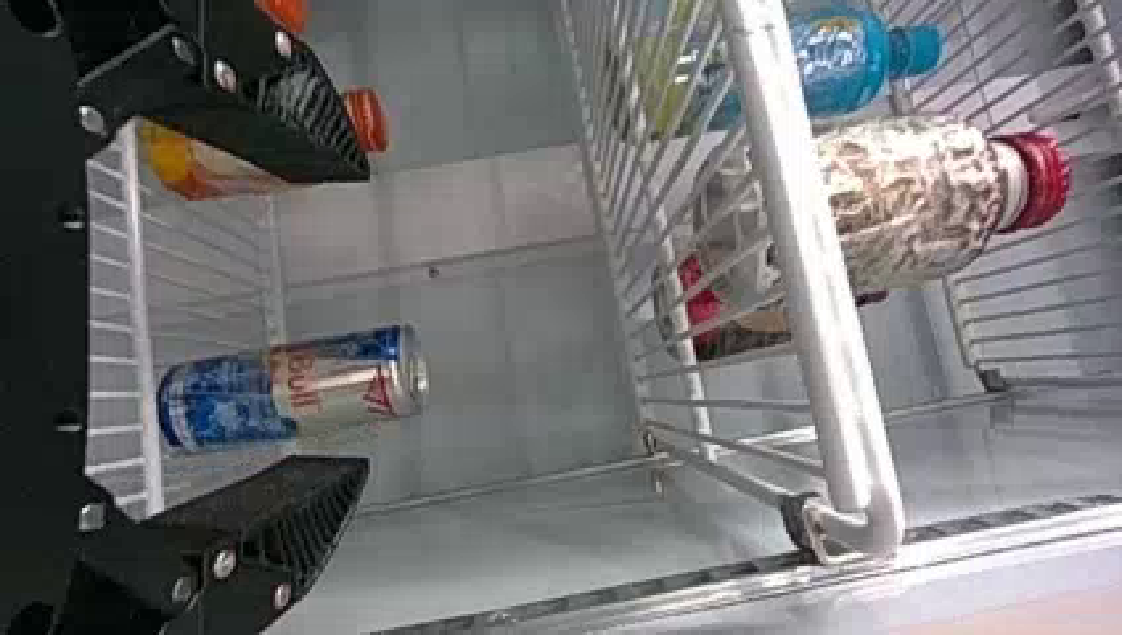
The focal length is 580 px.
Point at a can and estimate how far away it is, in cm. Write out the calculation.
Position in the image: (316, 387)
Endpoints: (284, 347), (300, 436)
Size in pixels = √((300 − 284)² + (436 − 347)²) = 90 px
Real size ≈ 4.9 cm
Depth = focal length × real size / size in pixels = 580 × 4.9 / 90 = 31.6 cm
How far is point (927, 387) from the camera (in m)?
0.494
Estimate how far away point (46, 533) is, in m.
0.076
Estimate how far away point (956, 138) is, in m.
0.201
